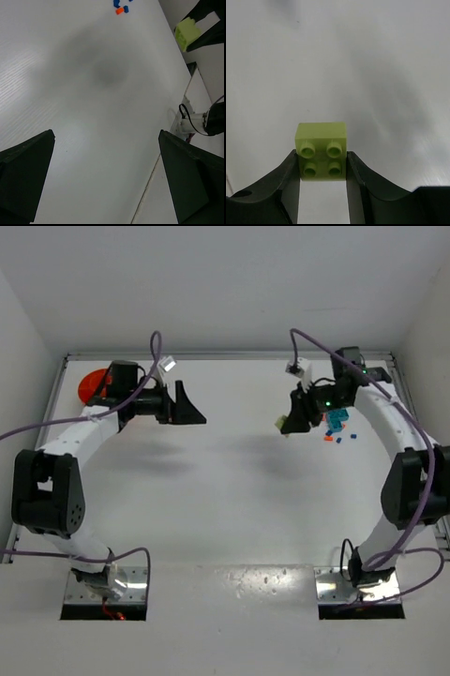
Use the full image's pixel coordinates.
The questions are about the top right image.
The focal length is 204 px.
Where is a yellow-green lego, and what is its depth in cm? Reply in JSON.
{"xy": [321, 137], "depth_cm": 12.1}
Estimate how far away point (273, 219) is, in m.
0.066
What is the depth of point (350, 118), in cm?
32.6
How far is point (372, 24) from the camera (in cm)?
31.6
